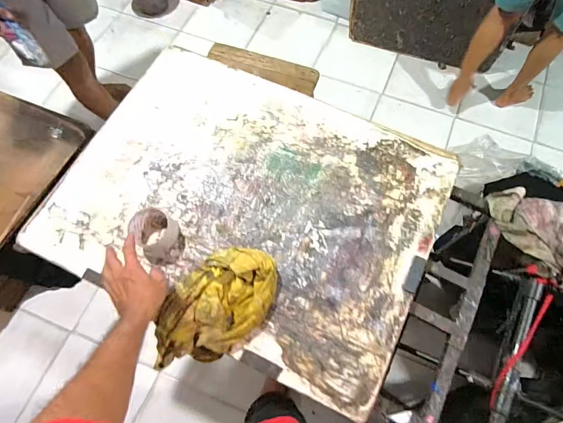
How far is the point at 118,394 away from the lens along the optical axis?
0.413 meters

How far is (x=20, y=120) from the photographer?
152.2cm

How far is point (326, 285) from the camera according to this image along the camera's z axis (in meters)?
0.665

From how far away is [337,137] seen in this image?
79.1 centimetres

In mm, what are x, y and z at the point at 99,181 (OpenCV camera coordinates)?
(-401, -66, 789)

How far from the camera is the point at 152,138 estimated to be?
0.842 metres

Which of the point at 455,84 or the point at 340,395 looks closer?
the point at 340,395

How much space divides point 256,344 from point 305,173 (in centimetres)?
37.4

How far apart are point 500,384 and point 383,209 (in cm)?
38.9

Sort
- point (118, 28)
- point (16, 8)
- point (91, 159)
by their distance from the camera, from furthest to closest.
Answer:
1. point (118, 28)
2. point (16, 8)
3. point (91, 159)

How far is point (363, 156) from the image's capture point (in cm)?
76.5

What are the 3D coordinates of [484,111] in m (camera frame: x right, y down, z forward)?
(1.074, -0.527, 1.691)

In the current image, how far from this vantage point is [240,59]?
1.148 meters

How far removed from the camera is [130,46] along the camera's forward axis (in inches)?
84.27

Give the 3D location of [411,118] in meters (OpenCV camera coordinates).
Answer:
(0.674, -0.477, 1.684)

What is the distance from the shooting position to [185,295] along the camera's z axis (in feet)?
2.122

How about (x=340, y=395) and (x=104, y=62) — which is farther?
(x=104, y=62)

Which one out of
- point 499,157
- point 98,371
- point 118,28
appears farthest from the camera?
point 118,28

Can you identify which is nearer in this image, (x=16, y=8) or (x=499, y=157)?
(x=16, y=8)

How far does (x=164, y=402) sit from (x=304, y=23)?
2109 mm

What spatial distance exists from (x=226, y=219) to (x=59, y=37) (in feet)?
3.293

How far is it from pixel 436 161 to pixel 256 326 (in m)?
0.534

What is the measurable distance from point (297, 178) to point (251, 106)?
227 millimetres
